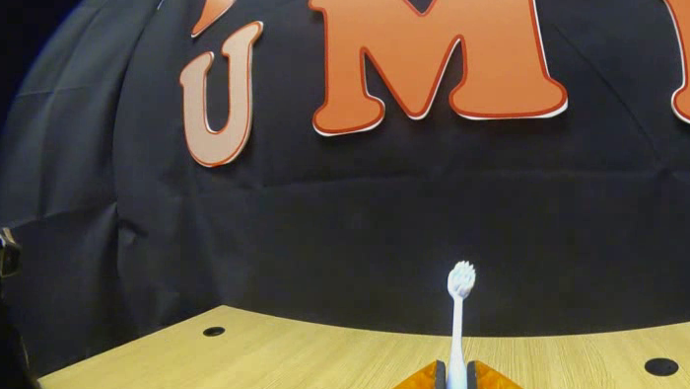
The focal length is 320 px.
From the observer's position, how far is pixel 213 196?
66.8 centimetres

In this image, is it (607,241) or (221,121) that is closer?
(607,241)

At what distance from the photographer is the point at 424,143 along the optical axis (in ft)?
1.35

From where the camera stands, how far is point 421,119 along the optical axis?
40.7 centimetres

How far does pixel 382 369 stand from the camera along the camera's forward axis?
39.8 cm

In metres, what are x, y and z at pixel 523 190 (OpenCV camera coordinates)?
(0.225, -0.011, 0.357)

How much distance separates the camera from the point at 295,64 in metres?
0.49

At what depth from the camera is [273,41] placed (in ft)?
1.66

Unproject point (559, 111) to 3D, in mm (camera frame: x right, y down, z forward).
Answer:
(248, -126, 310)

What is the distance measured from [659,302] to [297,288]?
65.4cm

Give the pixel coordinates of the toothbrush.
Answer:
[458,340]

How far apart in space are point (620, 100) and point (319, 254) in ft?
1.76

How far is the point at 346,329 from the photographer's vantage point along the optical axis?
568 mm

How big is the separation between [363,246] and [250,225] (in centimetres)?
25.3

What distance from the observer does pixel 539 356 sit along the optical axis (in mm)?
332

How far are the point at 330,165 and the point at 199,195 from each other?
1.277 ft

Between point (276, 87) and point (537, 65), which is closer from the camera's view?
point (537, 65)

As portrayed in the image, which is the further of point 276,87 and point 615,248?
point 276,87
